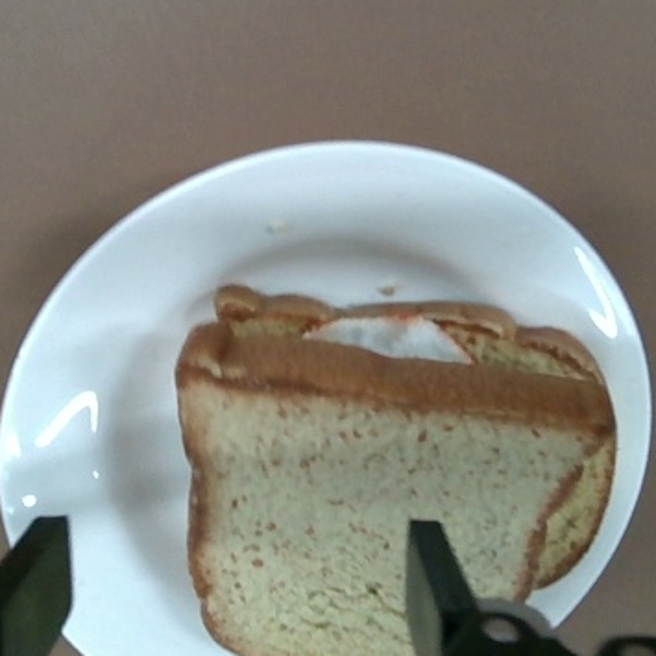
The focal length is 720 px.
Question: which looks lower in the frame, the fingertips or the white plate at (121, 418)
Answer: The fingertips are lower in the frame.

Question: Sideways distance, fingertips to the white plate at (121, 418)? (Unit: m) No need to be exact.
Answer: Probably 0.05 m to the left.

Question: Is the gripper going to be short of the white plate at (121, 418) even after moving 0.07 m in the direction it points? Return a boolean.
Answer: true

